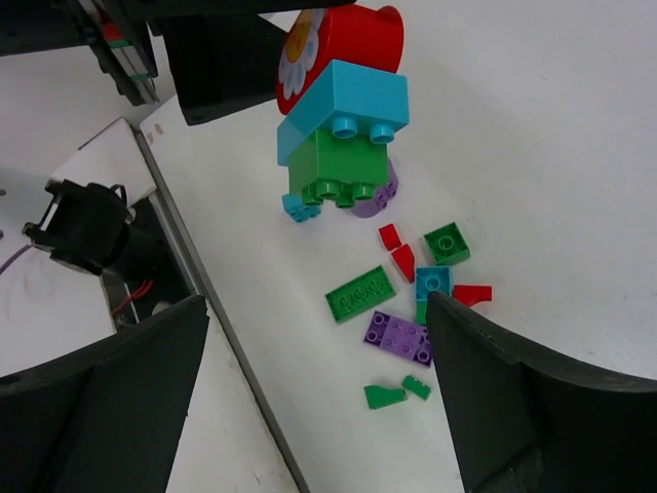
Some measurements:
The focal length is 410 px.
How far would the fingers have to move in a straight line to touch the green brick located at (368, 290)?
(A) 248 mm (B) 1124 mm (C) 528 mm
(A) 248 mm
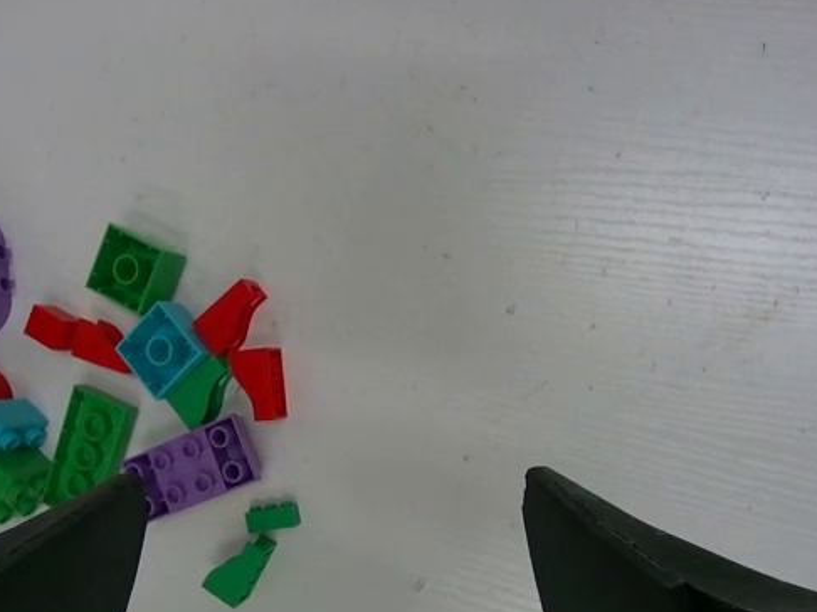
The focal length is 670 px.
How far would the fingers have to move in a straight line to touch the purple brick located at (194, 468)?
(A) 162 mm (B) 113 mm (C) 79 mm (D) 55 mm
(A) 162 mm
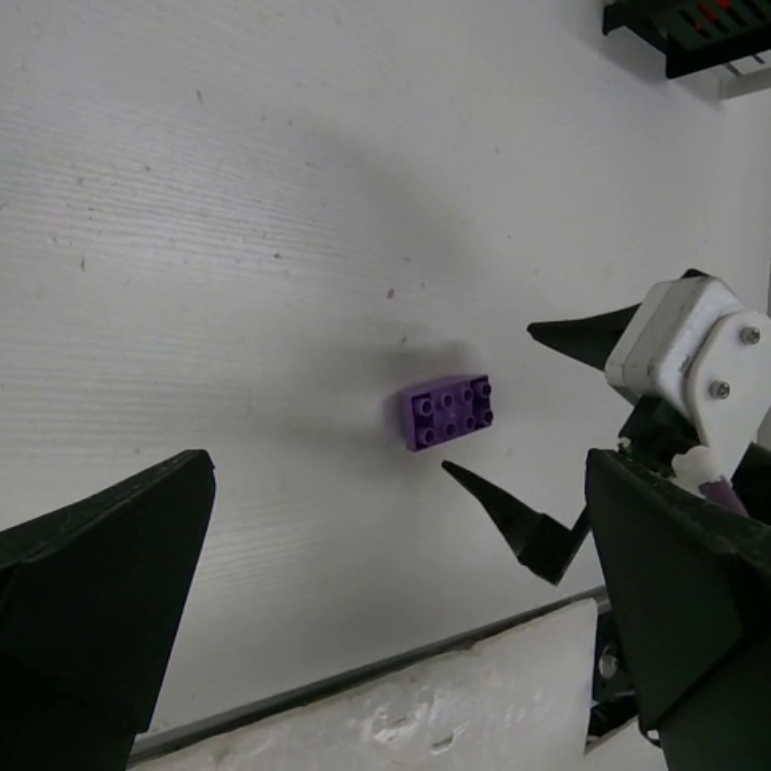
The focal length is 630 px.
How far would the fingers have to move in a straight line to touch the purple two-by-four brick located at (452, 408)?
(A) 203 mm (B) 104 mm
(A) 203 mm
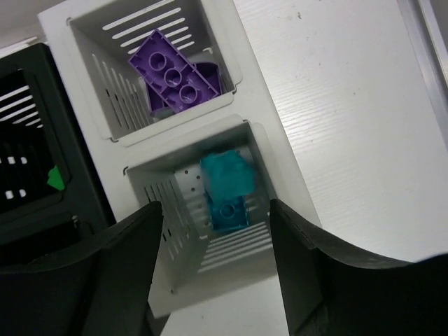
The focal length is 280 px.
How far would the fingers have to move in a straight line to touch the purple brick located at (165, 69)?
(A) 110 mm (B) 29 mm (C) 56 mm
(A) 110 mm
